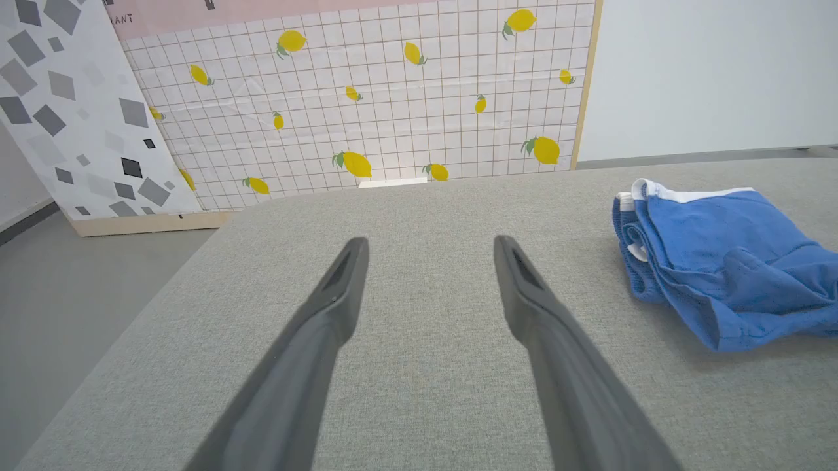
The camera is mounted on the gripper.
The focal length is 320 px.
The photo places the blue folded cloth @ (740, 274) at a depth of 212 millimeters.
